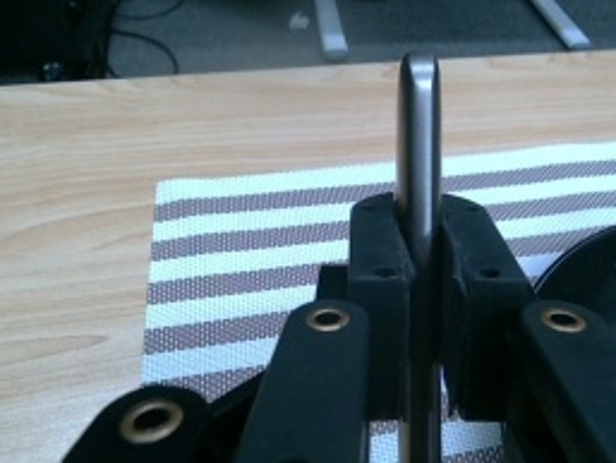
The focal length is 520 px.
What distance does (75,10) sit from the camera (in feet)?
4.283

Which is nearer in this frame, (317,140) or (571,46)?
(317,140)

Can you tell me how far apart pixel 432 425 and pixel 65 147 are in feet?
0.843

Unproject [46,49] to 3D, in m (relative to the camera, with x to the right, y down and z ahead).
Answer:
(-0.606, -0.427, 1.259)

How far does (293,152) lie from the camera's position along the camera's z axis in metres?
0.282

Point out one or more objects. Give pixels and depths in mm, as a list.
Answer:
- flat metal utensil handle (420, 125): 89 mm

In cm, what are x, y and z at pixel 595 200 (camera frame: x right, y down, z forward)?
(15.1, -1.6, 25.7)

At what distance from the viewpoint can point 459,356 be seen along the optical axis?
0.262 feet

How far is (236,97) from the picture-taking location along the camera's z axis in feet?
1.026

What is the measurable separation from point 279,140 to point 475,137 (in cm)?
11.2

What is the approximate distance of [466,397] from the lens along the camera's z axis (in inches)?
3.12

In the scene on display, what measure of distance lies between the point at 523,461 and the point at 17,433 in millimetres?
186

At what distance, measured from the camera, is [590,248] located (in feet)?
0.671

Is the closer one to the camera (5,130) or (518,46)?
(5,130)

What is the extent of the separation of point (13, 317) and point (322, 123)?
0.175 metres

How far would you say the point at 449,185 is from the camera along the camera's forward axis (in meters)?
0.264

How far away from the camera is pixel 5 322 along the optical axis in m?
0.222

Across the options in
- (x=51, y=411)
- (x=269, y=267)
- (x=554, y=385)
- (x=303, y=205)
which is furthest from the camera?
(x=303, y=205)
